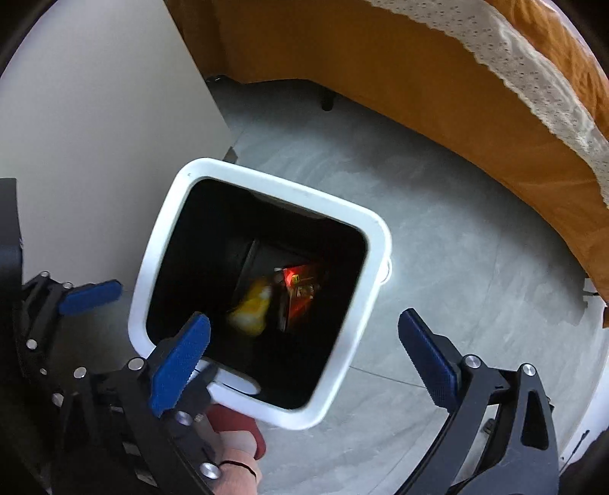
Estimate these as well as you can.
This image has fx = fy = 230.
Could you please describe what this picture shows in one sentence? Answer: A white-rimmed bin with a dark inside holds some red and yellow items on a grey floor, with robot grippers around it, an orange cloth with white lace nearby, and a person's foot in a red shoe below.
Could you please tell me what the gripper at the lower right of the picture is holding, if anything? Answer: The gripper at the lower right isn't holding anything.
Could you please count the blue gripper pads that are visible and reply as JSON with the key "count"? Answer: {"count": 3}
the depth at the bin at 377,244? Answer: 185 mm
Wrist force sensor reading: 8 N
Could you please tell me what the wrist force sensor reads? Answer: The wrist force sensor reads 8 N.
